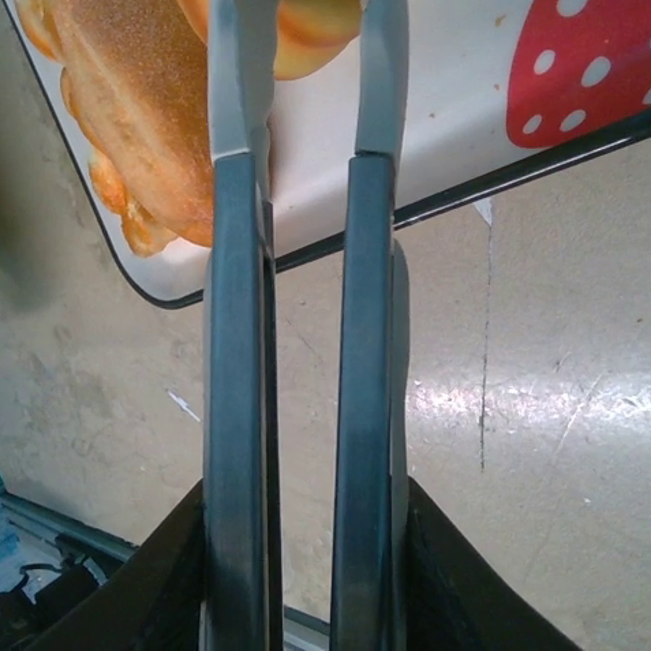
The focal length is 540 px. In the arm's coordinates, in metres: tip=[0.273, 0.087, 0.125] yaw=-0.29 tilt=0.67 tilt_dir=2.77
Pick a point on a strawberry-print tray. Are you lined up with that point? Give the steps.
Strawberry-print tray: at (463, 119)
Going straight down, the gripper lands at: (531, 296)
Gap right in the image ≈ -0.029 m
Gap up in the image ≈ 0.056 m
Image right, in the arm's axes = (cos(yaw), sin(yaw)) = (cos(-0.29), sin(-0.29)) = (0.958, -0.286)
Image up, in the arm's axes = (-sin(yaw), cos(yaw)) = (0.286, 0.958)
Move = gap right × image right + gap up × image up = -0.029 × (0.958, -0.286) + 0.056 × (0.286, 0.958) = (-0.012, 0.062) m
New position = tip + move = (0.273, 0.087) + (-0.012, 0.062) = (0.261, 0.149) m
Distance to move = √((-0.012)² + 0.062²) = 0.063 m
Lined up (within 0.02 m)? 0.063 ≥ 0.02, so no
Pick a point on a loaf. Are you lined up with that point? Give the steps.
Loaf: at (141, 105)
Going straight down, the gripper lands at: (531, 296)
Gap right in the image ≈ -0.127 m
Gap up in the image ≈ 0.060 m
Image right, in the arm's axes = (cos(yaw), sin(yaw)) = (cos(-0.29), sin(-0.29)) = (0.958, -0.286)
Image up, in the arm's axes = (-sin(yaw), cos(yaw)) = (0.286, 0.958)
Move = gap right × image right + gap up × image up = -0.127 × (0.958, -0.286) + 0.060 × (0.286, 0.958) = (-0.105, 0.094) m
New position = tip + move = (0.273, 0.087) + (-0.105, 0.094) = (0.168, 0.181) m
Distance to move = √((-0.105)² + 0.094²) = 0.141 m
Lined up (within 0.02 m)? 0.141 ≥ 0.02, so no
